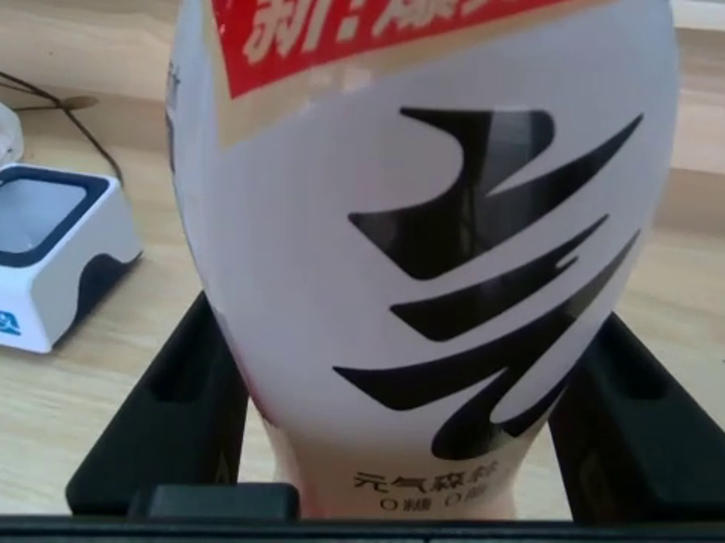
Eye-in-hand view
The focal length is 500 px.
> How much farther from the camera is point <145, 276> than point <249, 234>? Tell me briefly.
My estimate is 31.1 centimeters.
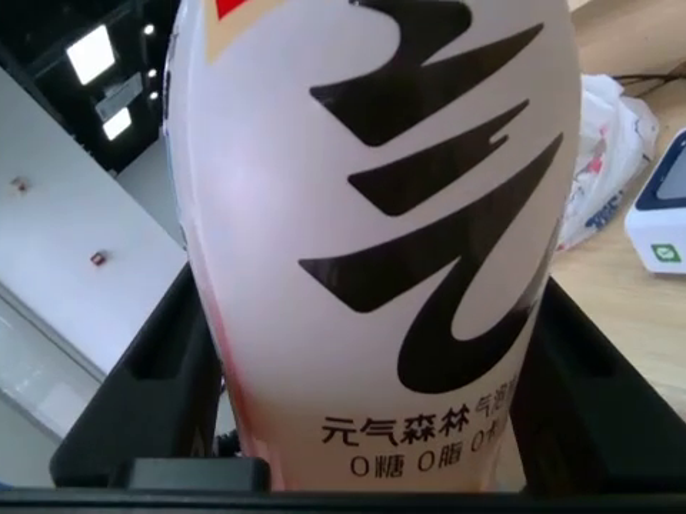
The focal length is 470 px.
> How much farther from the camera is point <615, 230> than point <663, 440>? Tell me briefly.
My estimate is 41.5 centimeters.
